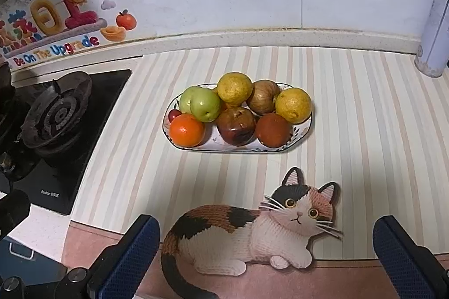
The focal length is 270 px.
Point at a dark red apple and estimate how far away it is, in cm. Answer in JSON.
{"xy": [237, 125], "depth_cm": 42.1}
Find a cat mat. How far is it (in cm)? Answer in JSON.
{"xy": [259, 230], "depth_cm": 38.7}
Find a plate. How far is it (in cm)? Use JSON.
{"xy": [300, 133], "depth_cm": 45.1}
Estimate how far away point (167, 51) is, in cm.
64.6
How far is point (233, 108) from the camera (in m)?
0.439
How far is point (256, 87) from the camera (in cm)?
45.3
